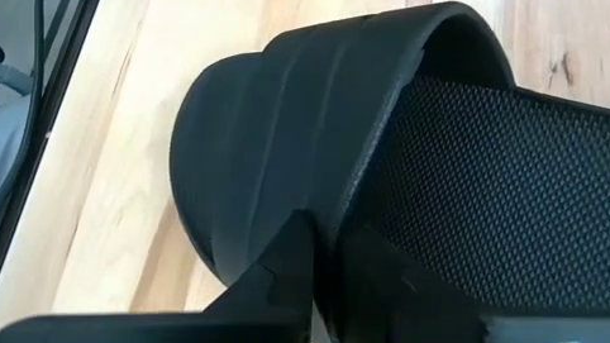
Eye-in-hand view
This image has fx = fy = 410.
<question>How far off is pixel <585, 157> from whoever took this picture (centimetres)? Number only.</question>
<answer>12.0</answer>
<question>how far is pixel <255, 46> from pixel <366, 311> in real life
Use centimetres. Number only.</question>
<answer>17.0</answer>
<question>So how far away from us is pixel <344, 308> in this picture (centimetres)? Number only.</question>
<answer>8.6</answer>
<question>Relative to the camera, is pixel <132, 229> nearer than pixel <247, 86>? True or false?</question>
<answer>False</answer>
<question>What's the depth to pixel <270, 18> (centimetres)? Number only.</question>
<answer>21.5</answer>
